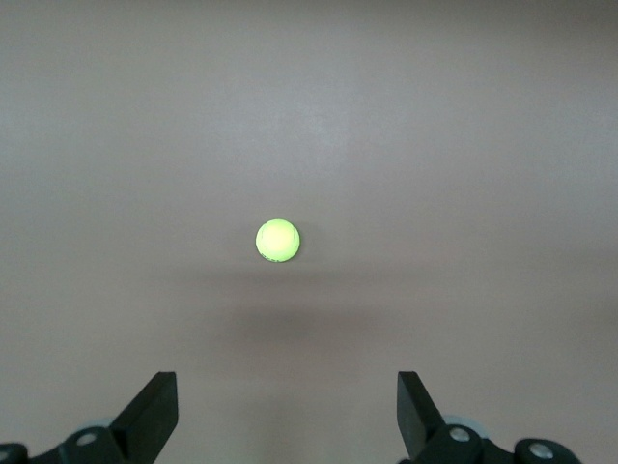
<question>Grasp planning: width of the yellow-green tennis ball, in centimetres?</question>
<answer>6.6 cm</answer>
